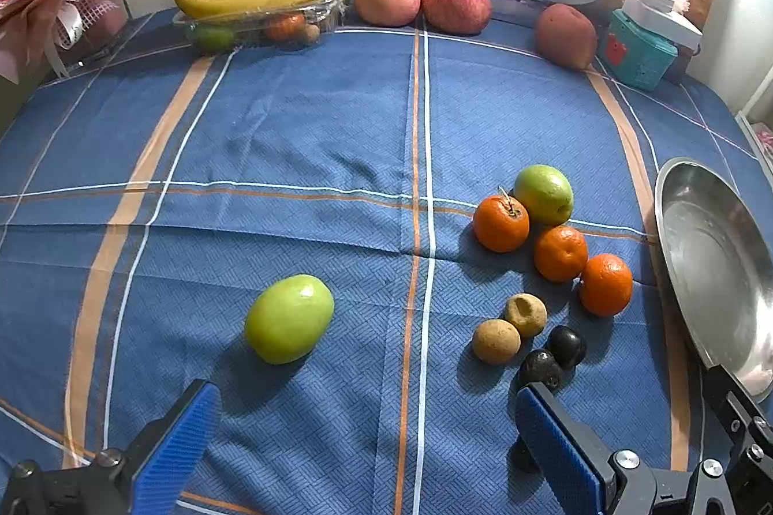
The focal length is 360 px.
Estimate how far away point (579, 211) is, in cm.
22.7
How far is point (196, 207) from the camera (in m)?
0.23
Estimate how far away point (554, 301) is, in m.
0.20
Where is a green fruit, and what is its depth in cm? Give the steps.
Position in the image: (286, 321)
Edge pixels: (256, 351), (323, 284)
Apparent span = √((323 − 256)² + (351 − 284)²) = 95 px
Actual span ≈ 4.8 cm
Distance = focal length × actual span / apparent span = 360 × 4.8 / 95 = 18.2 cm
